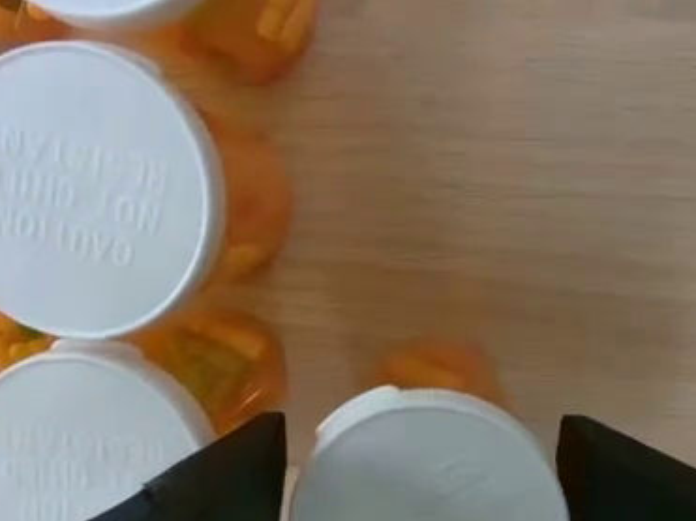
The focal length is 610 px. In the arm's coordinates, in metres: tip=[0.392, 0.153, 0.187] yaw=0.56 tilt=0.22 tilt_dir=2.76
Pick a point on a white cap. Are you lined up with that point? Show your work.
White cap: pixel (81, 190)
Spot straight below the gripper: (435, 444)
Error right in the image ≈ -0.048 m
Error up in the image ≈ 0.043 m
Image right, in the arm's axes = (cos(yaw), sin(yaw)) = (cos(0.56), sin(0.56)) = (0.847, 0.531)
Image up, in the arm's axes = (-sin(yaw), cos(yaw)) = (-0.531, 0.847)
Move = error right · image right + error up · image up = -0.048 · (0.847, 0.531) + 0.043 · (-0.531, 0.847) = (-0.063, 0.011) m
Goal = tip + move = (0.392, 0.153) + (-0.063, 0.011) = (0.329, 0.164) m
Distance to move = √((-0.063)² + 0.011²) = 0.064 m
Lined up (within 0.02 m)? 0.064 ≥ 0.02, so no
